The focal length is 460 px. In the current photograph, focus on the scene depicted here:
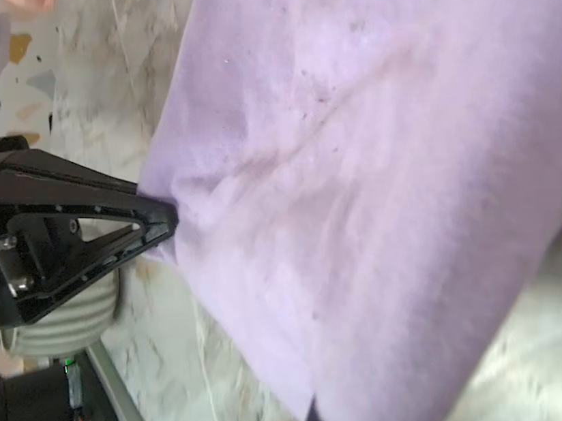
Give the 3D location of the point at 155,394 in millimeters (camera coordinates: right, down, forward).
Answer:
(-87, 121, 378)

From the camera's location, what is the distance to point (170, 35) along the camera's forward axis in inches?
13.25

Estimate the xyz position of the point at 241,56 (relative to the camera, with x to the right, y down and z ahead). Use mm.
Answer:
(-17, -67, 209)

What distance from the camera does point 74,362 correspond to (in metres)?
0.516

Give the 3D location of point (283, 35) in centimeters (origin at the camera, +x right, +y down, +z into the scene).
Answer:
(0.1, -7.0, 18.8)

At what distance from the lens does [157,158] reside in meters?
0.253

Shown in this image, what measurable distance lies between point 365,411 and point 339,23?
122 mm

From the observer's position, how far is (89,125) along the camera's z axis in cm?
51.3

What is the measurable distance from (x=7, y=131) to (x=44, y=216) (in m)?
0.547

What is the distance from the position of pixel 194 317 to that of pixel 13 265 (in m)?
0.119

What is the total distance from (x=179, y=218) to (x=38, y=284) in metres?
0.065

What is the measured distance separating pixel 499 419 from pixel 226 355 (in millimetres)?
173

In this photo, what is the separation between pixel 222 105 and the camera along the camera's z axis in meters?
0.219

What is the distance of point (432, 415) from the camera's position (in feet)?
0.262

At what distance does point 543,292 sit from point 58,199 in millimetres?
196

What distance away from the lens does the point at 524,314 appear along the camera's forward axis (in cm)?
13.4

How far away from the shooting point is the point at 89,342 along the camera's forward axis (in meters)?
0.434

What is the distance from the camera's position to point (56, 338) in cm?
41.3
